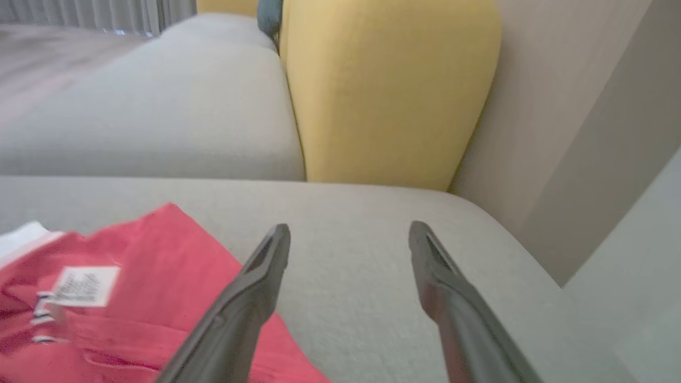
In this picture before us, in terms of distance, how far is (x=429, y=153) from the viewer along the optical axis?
0.57m

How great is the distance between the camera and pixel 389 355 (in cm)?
23.4

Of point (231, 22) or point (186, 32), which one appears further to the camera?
point (231, 22)

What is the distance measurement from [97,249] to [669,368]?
2.503ft

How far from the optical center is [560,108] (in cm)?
43.4

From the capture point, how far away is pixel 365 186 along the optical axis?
492 millimetres

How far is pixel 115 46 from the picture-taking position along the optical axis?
8.108 feet

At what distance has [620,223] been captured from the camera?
49.4cm

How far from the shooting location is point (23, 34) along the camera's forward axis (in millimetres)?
2444

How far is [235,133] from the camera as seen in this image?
60.4cm

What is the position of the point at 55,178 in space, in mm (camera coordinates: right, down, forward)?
(-366, -17, 375)

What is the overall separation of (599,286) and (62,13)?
171.37 inches

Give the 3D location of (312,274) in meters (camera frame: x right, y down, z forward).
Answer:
(-0.027, 0.082, 0.289)

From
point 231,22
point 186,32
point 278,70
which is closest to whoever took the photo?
point 278,70

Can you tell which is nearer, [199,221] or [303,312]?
[303,312]

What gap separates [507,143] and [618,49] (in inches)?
7.78

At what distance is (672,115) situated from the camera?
0.39 meters

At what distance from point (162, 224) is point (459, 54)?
1.590ft

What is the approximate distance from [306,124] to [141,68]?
51.9 cm

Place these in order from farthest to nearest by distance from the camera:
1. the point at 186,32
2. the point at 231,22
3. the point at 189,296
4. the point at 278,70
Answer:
the point at 231,22 > the point at 186,32 > the point at 278,70 > the point at 189,296

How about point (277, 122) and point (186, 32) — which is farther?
point (186, 32)

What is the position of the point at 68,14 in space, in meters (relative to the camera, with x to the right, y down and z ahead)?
(-2.631, -1.717, 2.854)

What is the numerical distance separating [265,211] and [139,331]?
0.20 m
